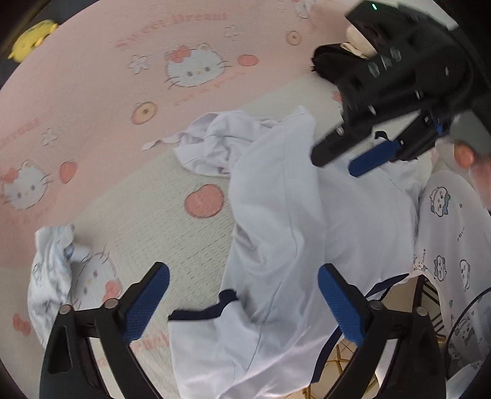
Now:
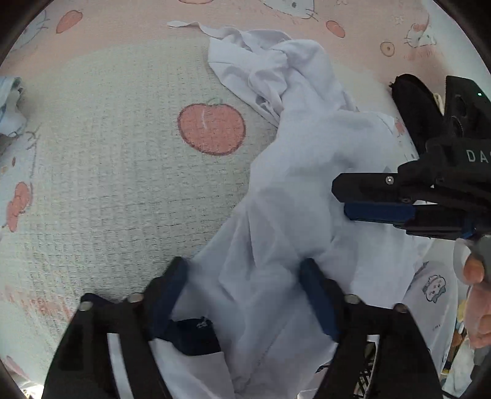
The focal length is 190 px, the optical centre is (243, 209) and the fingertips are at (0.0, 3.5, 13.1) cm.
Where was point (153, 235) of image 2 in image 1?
[200, 270]
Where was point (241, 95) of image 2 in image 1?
[210, 173]
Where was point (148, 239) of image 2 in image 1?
[199, 273]
